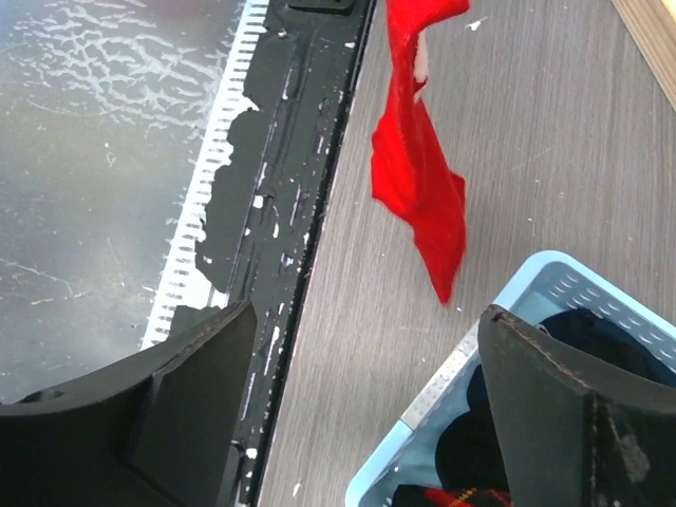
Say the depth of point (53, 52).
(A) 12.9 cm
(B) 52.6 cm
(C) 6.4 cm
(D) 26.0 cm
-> B
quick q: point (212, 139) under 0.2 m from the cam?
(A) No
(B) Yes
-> A
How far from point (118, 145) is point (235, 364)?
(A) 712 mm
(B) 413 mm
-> B
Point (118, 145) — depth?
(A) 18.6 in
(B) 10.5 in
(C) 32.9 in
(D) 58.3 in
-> A
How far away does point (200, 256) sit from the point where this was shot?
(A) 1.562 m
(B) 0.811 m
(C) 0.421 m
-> C
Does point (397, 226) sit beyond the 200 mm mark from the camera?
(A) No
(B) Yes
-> B
